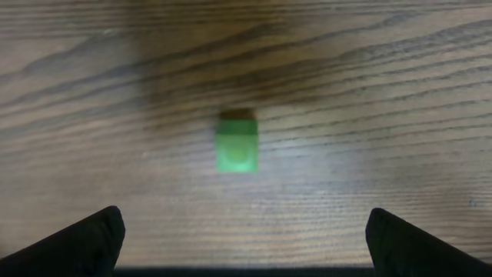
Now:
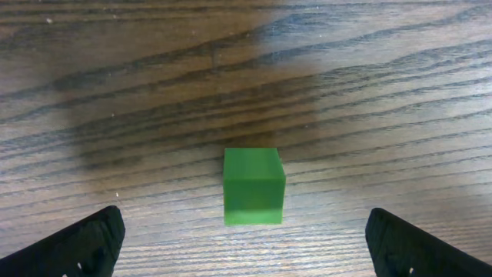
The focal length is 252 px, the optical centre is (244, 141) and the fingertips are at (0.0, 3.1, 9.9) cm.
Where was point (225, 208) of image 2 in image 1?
[217, 159]
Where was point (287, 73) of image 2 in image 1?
[262, 65]
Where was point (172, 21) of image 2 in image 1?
[183, 30]
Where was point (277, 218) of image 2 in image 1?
[255, 169]
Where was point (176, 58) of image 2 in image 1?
[186, 55]
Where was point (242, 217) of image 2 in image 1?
[228, 166]
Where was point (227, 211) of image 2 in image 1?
[218, 161]
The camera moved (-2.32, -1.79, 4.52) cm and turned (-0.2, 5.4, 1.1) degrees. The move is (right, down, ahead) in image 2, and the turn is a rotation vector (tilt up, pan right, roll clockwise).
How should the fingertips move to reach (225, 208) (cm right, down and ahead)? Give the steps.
Same point in image 1: (217, 159)
Lens distortion: small
With the camera's turn undone = (217, 159) rotated by (0.2, -5.4, -1.1) degrees = (193, 159)
Shift in y = 159 − 208 = -49 px
Pixels from centre = 159 − 141 = 18 px
Depth = (focal length × move down − pixels from centre × move ahead) ÷ shift = (252 × (-1.79) − 18 × 4.52) ÷ (-49) = (-451.08 − 81.36) ÷ (-49) = -532.44 ÷ (-49) = 10.9 cm
Right of the camera = (x − centre x) × depth ÷ focal length = (225 − 244) × 10.9 ÷ 252 = -0.8 cm
Down from the camera = (y − centre y) × depth ÷ focal length = (208 − 141) × 10.9 ÷ 252 = 2.9 cm
From the fingertips = (right, down, depth) − fingertips = (-0.8, 2.9, 10.9) − (0.0, 3.1, 9.9) = (-0.8, -0.2, 1.0) cm
Between the fingers? maybe
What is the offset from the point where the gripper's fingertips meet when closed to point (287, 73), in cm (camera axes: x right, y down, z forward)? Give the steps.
Same point in image 1: (262, 65)
Lens distortion: small
With the camera's turn undone = (262, 65) rotated by (0.2, -5.4, -1.1) degrees = (237, 64)
Shift in x = 237 − 287 = -50 px
Pixels from centre = 237 − 244 = -7 px
Depth = (focal length × move right − pixels from centre × move ahead) ÷ shift = (252 × (-2.32) − (-7) × 4.52) ÷ (-50) = (-584.64 − (-31.64)) ÷ (-50) = -553 ÷ (-50) = 11.1 cm
Right of the camera = (x − centre x) × depth ÷ focal length = (287 − 244) × 11.1 ÷ 252 = 1.9 cm
Down from the camera = (y − centre y) × depth ÷ focal length = (73 − 141) × 11.1 ÷ 252 = -3.0 cm
From the fingertips = (right, down, depth) − fingertips = (1.9, -3.0, 11.1) − (0.0, 3.1, 9.9) = (1.9, -6.1, 1.2) cm
Between the fingers? no
